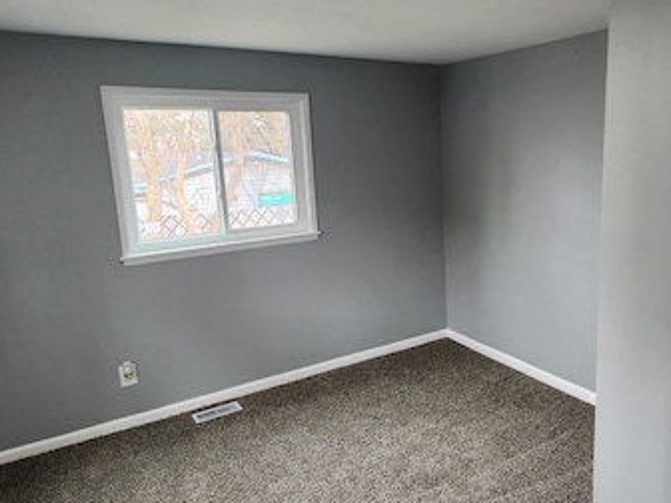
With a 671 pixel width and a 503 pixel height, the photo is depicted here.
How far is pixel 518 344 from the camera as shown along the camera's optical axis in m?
3.66

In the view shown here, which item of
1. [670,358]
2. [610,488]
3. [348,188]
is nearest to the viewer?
[670,358]

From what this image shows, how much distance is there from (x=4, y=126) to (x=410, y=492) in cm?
261

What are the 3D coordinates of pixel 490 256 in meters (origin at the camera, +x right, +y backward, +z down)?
(1.13, -3.78, 0.04)

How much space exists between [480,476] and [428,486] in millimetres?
258

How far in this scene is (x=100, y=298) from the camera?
3.26m

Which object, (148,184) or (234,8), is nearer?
(234,8)

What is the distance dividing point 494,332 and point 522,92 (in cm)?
172

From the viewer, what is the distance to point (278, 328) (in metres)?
3.74

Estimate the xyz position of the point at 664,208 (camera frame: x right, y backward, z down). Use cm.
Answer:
(97, -146, -13)

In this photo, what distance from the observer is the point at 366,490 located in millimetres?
2580

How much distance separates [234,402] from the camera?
362cm

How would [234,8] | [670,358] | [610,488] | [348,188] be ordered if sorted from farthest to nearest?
[348,188]
[234,8]
[610,488]
[670,358]

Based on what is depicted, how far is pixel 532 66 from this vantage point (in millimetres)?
3120

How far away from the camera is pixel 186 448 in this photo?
3.14m

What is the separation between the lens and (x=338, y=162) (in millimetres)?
3735

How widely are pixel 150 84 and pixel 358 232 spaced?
1578 millimetres

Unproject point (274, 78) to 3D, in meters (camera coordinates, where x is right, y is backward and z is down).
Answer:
(-0.35, -3.44, -1.07)

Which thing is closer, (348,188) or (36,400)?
(36,400)

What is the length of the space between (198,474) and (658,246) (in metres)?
2.40

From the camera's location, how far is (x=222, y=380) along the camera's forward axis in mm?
3638

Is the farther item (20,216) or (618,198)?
(20,216)

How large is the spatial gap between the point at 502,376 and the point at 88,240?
2.64 metres
